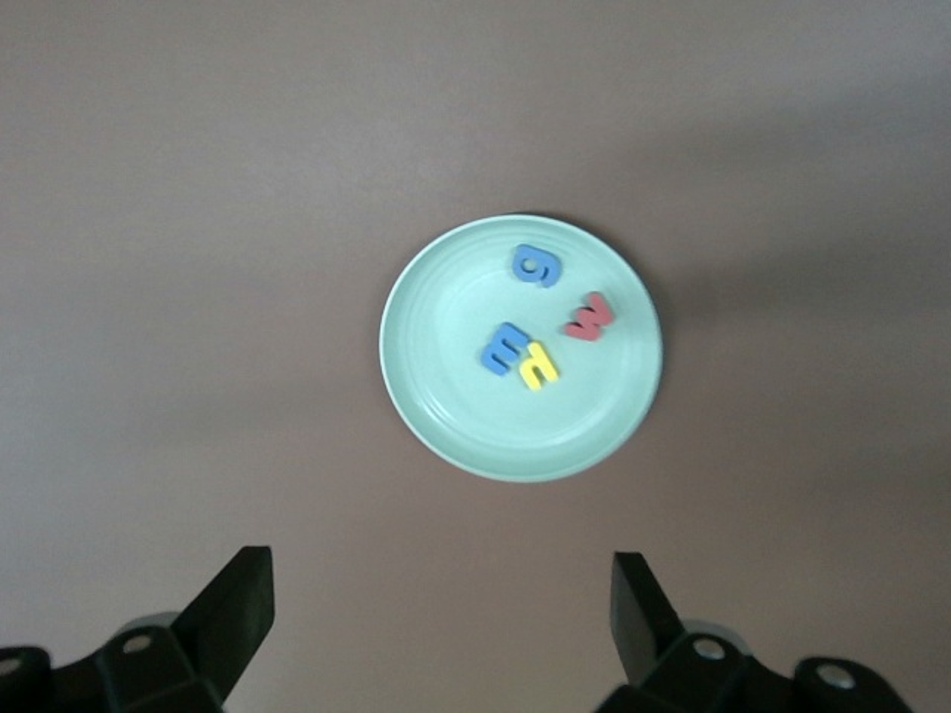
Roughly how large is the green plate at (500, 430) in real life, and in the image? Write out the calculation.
True size ≈ 19.9 cm
Edges: (379, 348), (661, 348)
Size in pixels = 661 - 379 = 282 px
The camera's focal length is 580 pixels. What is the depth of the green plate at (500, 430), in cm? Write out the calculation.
Distance from the camera = focal length · true size / size in pixels = 580 · 19.9 / 282 = 40.9 cm
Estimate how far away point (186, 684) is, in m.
0.09
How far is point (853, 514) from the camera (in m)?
0.44
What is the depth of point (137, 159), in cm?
42.5
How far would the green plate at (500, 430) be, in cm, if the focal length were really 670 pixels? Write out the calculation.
Distance from the camera = focal length · true size / size in pixels = 670 · 19.9 / 282 = 47.3 cm
